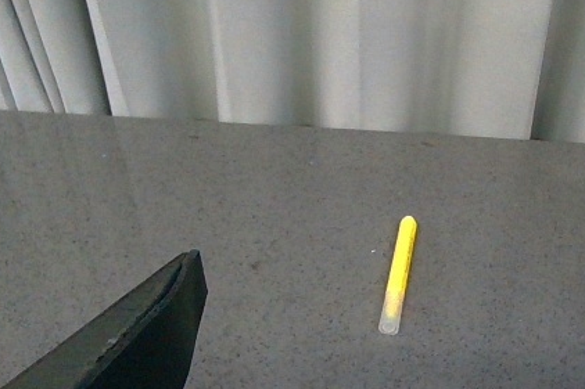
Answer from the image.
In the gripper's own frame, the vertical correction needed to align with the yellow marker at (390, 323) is 25 cm down.
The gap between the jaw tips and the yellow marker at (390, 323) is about 34 cm.
